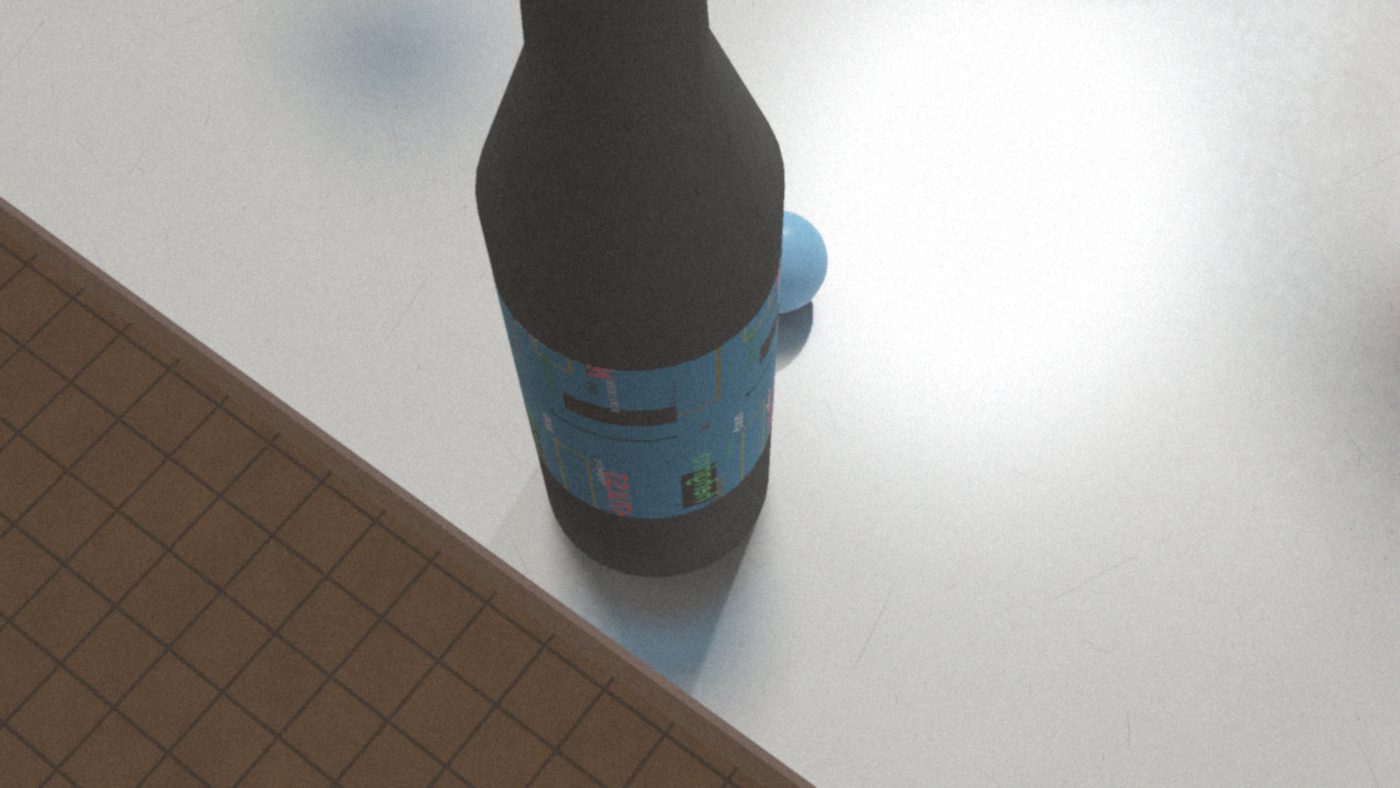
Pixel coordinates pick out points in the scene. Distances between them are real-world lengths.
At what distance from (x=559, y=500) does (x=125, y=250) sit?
0.162 meters

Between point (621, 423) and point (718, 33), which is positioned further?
point (718, 33)

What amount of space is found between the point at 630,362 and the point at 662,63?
0.240 ft

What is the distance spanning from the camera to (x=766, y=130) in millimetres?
307

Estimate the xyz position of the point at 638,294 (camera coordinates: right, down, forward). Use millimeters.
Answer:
(-11, -18, 297)

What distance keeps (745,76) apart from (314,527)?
900 millimetres

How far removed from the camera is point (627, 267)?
29.3 centimetres

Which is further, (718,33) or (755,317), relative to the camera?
(718,33)

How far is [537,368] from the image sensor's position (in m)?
0.337

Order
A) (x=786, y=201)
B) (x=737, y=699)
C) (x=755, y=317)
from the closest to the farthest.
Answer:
(x=755, y=317)
(x=737, y=699)
(x=786, y=201)

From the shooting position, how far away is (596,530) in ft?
1.323

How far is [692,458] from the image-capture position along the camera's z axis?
36.2cm

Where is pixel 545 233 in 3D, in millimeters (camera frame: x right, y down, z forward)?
(-28, -29, 293)

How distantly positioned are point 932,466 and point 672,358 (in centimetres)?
13.9

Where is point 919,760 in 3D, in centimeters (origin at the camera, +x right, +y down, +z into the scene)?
(5.4, 9.0, 40.0)

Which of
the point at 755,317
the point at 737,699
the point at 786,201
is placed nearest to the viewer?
the point at 755,317

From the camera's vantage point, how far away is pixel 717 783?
3.976 ft

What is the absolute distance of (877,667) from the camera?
16.19 inches

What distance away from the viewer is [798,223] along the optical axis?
44.0 centimetres

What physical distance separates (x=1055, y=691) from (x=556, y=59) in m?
0.224

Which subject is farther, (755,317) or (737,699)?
(737,699)

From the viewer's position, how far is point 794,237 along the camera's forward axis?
1.433 feet

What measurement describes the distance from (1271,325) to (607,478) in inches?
8.00
